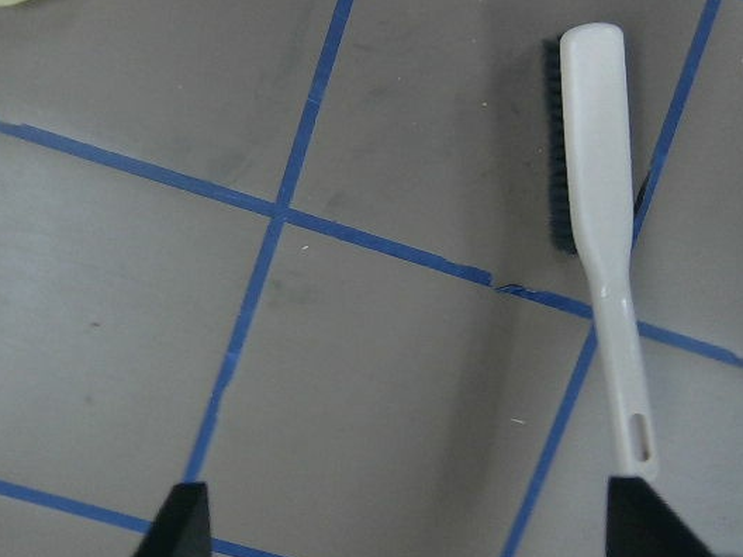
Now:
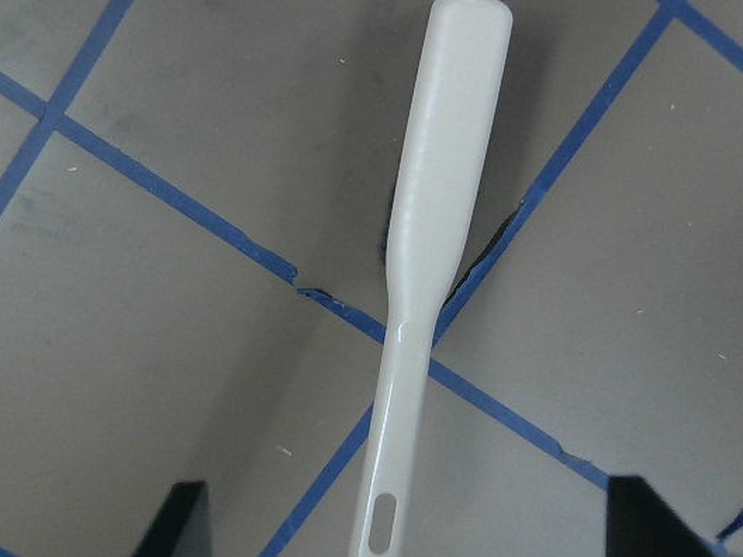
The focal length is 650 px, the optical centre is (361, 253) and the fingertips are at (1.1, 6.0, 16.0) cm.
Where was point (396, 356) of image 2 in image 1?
[607, 310]
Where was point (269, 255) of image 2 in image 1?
[468, 269]
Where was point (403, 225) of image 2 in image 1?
[583, 211]
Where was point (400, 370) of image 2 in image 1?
[613, 320]
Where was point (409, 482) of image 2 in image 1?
[648, 402]
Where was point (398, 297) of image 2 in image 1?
[594, 265]
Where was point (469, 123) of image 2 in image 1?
[612, 120]
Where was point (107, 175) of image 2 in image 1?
[331, 244]
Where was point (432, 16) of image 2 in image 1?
[562, 50]
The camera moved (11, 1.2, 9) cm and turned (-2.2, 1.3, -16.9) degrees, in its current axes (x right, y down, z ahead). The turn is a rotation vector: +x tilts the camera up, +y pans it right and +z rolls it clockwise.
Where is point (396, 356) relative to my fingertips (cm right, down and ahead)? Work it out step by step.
Same point in image 1: (607, 310)
Lens distortion: small
Corrected for the turn = (607, 310) rotated by (2.2, -1.3, 16.9) degrees = (566, 351)
Shift in x = 566 - 396 = 170 px
Pixels from centre = 566 - 361 = 205 px
Depth = (focal length * move right - pixels from centre * move ahead) / shift = (650 * 11 - 205 * 9) / 170 = (7150 - 1845) / 170 = 5305 / 170 = 31.2 cm
Right of the camera = (x - centre x) * depth / focal length = (396 - 361) * 31.2 / 650 = 1.7 cm
Down from the camera = (y - centre y) * depth / focal length = (356 - 253) * 31.2 / 650 = 4.9 cm
From the fingertips = (right, down, depth) - fingertips = (1.7, 4.9, 31.2) - (1.1, 6.0, 16.0) = (0.6, -1.1, 15.2) cm
Between the fingers? no
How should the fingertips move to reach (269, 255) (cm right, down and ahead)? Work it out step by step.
Same point in image 1: (468, 269)
Lens distortion: small
Corrected for the turn = (468, 269) rotated by (2.2, -1.3, 16.9) degrees = (447, 273)
Shift in x = 447 - 269 = 178 px
Pixels from centre = 447 - 361 = 86 px
Depth = (focal length * move right - pixels from centre * move ahead) / shift = (650 * 11 - 86 * 9) / 178 = (7150 - 774) / 178 = 6376 / 178 = 35.8 cm
Right of the camera = (x - centre x) * depth / focal length = (269 - 361) * 35.8 / 650 = -5.1 cm
Down from the camera = (y - centre y) * depth / focal length = (255 - 253) * 35.8 / 650 = 0.1 cm
From the fingertips = (right, down, depth) - fingertips = (-5.1, 0.1, 35.8) - (1.1, 6.0, 16.0) = (-6.2, -5.9, 19.8) cm
Between the fingers? no
